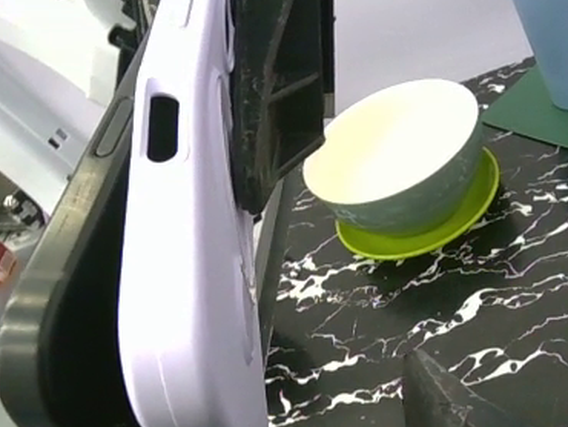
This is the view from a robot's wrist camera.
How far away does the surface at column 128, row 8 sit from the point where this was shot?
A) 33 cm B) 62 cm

A

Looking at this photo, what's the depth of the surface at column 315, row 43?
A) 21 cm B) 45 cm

A

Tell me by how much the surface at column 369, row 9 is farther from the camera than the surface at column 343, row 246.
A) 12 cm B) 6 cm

A

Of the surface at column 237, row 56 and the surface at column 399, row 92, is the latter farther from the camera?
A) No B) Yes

B

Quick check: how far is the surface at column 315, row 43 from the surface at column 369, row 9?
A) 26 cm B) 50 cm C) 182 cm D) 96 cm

B

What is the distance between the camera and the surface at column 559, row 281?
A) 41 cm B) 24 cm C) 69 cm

A

